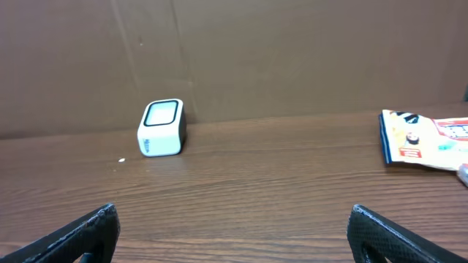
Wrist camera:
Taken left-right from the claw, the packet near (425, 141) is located 30.4 cm to the right.
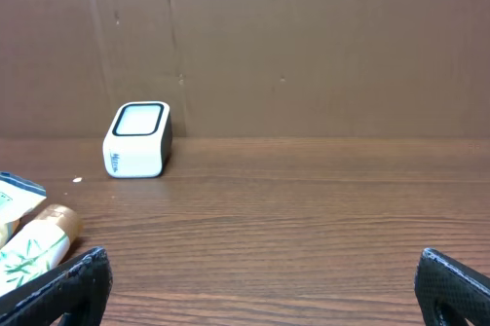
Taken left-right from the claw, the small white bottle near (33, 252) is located 22.5 cm to the left.
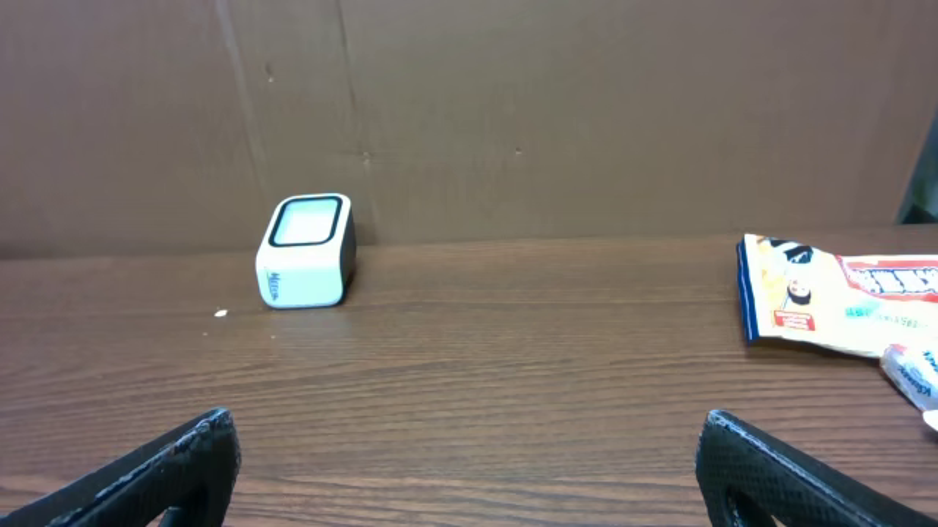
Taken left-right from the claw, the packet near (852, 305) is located 30.7 cm to the right.
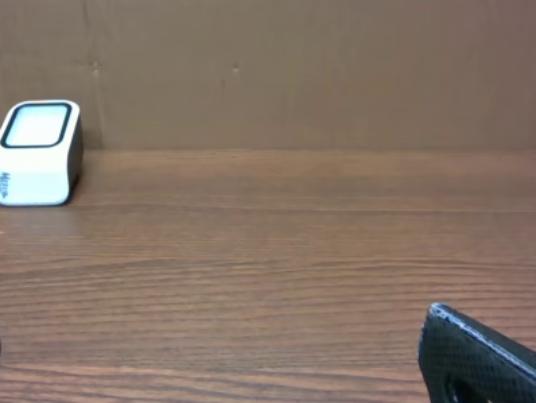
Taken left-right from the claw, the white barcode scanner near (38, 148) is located 19.2 cm to the left.
